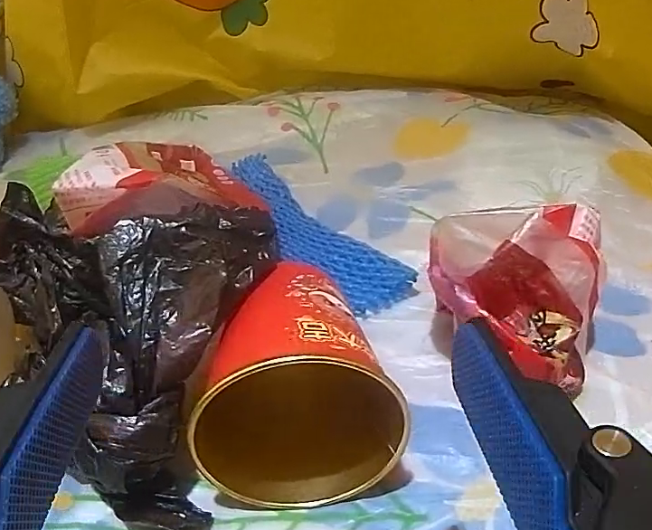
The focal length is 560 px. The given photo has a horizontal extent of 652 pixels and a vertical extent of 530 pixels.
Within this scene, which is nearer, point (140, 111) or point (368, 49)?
point (368, 49)

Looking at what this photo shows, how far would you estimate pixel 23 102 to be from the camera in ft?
1.603

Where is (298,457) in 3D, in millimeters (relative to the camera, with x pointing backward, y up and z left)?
(-208, -75, 9)

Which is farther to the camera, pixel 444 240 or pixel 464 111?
pixel 464 111

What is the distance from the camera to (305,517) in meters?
0.191

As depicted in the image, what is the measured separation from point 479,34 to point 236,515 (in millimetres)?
397

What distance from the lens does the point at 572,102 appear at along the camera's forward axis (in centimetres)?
47.5

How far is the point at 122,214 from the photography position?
0.221 metres

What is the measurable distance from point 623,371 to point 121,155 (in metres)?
0.254

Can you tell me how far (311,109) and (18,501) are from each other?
447 millimetres

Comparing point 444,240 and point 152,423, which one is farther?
point 444,240

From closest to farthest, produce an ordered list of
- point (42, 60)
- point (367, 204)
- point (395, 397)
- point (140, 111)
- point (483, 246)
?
point (395, 397)
point (483, 246)
point (367, 204)
point (42, 60)
point (140, 111)

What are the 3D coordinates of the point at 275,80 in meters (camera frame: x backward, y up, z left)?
(-0.526, 0.180, 0.049)

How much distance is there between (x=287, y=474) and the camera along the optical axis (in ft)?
0.663

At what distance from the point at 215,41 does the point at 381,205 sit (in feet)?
0.899

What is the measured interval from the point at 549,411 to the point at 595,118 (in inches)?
17.21

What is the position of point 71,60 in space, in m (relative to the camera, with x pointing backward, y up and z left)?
(-0.439, 0.180, 0.227)

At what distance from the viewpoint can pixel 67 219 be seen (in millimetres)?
245

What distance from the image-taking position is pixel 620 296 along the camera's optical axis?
0.279 metres

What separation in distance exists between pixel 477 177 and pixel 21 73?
433 mm

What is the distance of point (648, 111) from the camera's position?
45.6 cm

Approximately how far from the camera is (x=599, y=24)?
1.287 ft

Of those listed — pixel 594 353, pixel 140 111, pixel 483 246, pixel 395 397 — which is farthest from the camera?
pixel 140 111
